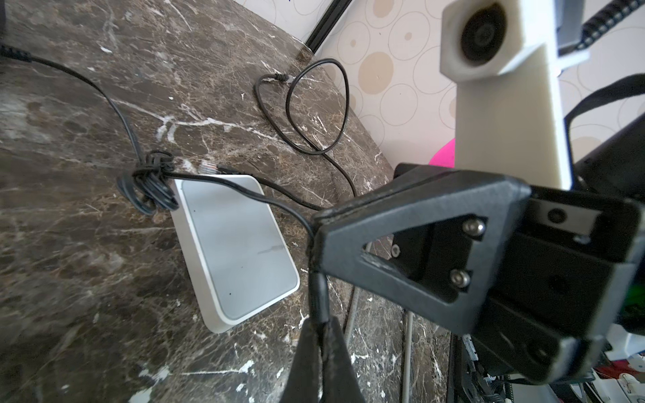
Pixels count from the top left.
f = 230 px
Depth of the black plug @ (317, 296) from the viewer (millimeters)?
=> In this image, the depth of the black plug @ (317, 296) is roughly 86mm.
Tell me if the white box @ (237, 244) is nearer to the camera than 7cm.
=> No
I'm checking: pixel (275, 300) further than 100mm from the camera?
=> Yes
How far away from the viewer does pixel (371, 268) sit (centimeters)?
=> Pixel (371, 268) appears at a camera distance of 8.4cm.
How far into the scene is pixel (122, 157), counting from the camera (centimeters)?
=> The range from the camera to pixel (122, 157) is 16.1cm.
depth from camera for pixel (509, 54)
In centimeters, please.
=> The z-distance from the camera to pixel (509, 54) is 8.6cm.
